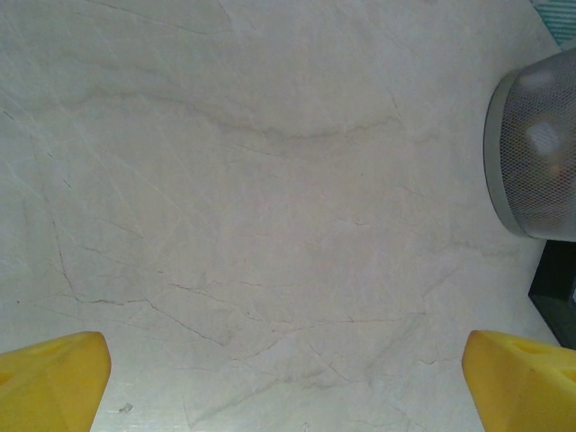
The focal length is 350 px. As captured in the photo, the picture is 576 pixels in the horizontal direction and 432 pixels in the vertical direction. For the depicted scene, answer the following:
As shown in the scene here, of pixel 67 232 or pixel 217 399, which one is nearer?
pixel 67 232

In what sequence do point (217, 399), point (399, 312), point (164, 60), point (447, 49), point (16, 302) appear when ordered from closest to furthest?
point (16, 302) < point (164, 60) < point (217, 399) < point (399, 312) < point (447, 49)

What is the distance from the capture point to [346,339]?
0.287 m

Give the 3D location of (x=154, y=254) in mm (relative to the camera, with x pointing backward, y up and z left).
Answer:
(-204, -21, 74)

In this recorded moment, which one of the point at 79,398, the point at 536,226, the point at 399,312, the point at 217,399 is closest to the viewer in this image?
the point at 79,398

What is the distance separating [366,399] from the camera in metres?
0.301

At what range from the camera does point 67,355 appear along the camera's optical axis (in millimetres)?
76

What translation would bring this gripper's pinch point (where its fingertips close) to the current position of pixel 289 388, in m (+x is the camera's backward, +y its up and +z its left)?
(-0.164, -0.090, -0.004)

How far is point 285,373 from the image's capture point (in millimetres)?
255

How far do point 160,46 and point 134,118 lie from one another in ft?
0.151

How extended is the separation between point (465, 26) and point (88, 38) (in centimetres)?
36.9

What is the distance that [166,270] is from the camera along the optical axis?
0.208m

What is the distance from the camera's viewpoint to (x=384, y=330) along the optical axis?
1.022ft

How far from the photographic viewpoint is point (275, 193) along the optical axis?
24.8cm

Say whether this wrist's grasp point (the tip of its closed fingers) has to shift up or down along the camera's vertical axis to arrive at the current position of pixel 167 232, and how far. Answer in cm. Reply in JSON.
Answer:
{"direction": "up", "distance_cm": 2.6}

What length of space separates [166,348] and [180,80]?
0.160 m

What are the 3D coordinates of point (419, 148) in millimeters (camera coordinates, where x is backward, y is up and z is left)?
(-334, 66, -130)

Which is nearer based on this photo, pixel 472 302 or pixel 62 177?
pixel 62 177

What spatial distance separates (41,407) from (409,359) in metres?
0.326

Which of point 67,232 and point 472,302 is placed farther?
point 472,302

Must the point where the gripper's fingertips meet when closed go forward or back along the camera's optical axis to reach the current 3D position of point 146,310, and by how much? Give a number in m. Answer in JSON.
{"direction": "forward", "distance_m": 0.109}

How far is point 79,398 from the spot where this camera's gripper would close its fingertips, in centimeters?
5.0

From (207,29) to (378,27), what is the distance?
0.160 m

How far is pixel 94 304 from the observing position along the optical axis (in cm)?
18.7

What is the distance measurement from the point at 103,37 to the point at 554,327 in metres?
0.621

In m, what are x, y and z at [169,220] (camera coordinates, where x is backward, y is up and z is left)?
(-0.208, -0.002, 0.067)

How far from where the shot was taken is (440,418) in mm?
360
